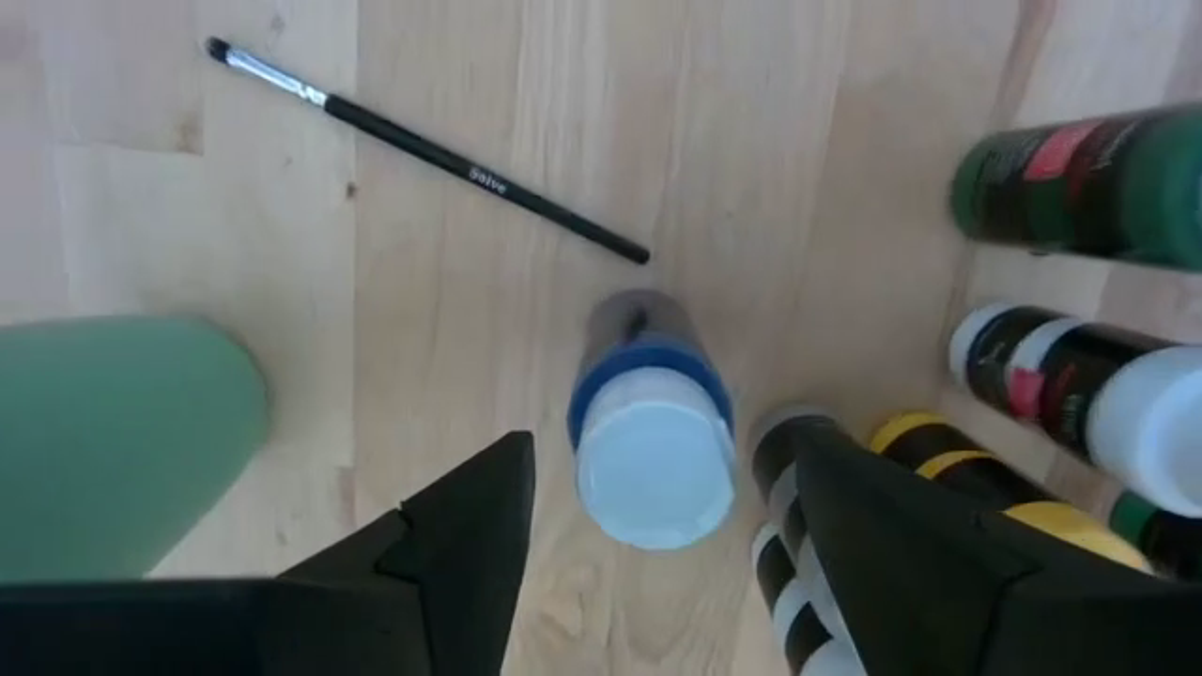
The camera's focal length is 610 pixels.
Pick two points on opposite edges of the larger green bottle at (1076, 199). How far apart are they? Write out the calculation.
Real size ≈ 3.0 cm
Edges: (1076, 122), (1076, 252)
Size in pixels = 252 - 122 = 130 px
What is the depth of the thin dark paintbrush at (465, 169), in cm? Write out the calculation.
Real size ≈ 13.9 cm
Edges: (206, 43), (647, 258)
Size in pixels = √((647 - 206)² + (258 - 43)²) = 491 px
Distance = focal length × real size / size in pixels = 610 × 13.9 / 491 = 17.3 cm
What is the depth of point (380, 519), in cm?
7.2
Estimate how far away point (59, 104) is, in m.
0.176
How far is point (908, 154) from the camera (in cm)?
17.8
